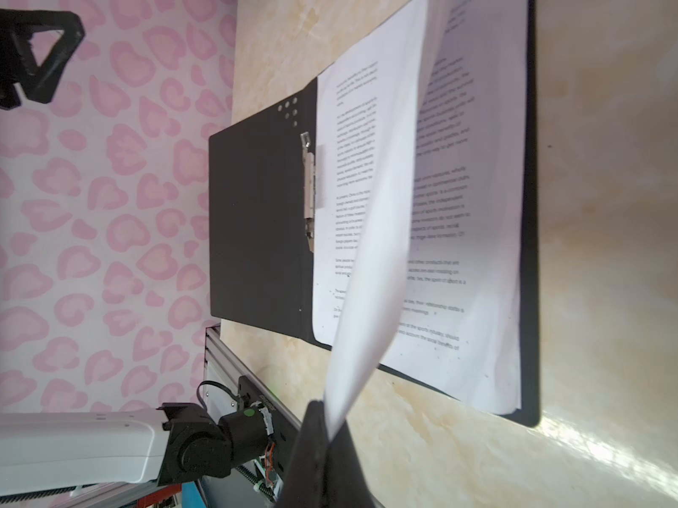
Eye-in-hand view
Camera-to-spot at <656, 289> range in centimeters? Format: JSON
=> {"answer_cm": 14.6}
The spot at <2, 122> and the spot at <661, 33>: which of them is farther from the lens? Format: JSON
=> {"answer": "spot at <2, 122>"}
Quick one: depth of the spot at <547, 88> in centimeters? Format: JSON
=> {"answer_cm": 17.9}
Checking: how far is the spot at <614, 467> from my camera right now in centimeters? Format: JSON
=> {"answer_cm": 15.6}
Compute the depth of the spot at <114, 355> in camera coordinates. Answer in centimeters. Format: JSON
=> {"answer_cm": 54.5}
